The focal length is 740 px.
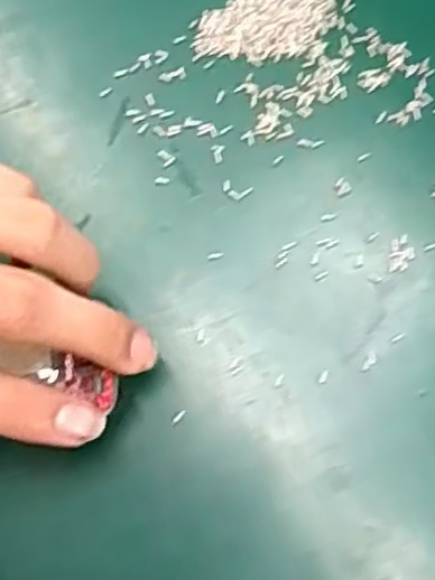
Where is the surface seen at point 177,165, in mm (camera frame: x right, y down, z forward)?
(-14, -47, 274)

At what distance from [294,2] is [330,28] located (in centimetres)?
1.9

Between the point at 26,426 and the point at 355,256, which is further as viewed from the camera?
the point at 355,256

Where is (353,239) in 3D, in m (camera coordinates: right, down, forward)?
(0.049, -0.019, 0.263)

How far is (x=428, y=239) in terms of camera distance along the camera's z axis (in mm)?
262

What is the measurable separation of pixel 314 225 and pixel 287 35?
8.0 centimetres

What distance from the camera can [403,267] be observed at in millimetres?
260

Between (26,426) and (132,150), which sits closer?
(26,426)

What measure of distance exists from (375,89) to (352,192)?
0.146ft

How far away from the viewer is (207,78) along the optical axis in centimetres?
28.0

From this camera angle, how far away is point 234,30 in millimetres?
283

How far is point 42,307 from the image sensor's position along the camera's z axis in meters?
0.204

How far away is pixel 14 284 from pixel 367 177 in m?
0.134

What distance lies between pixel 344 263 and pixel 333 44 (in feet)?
0.296

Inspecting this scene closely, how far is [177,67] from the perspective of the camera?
282 mm

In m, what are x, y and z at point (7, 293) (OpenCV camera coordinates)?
(-0.053, -0.001, 0.198)

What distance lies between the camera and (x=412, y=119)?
0.272 metres

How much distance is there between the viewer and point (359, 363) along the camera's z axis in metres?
0.255

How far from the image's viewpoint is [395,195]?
26.6cm

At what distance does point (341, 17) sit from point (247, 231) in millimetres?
99
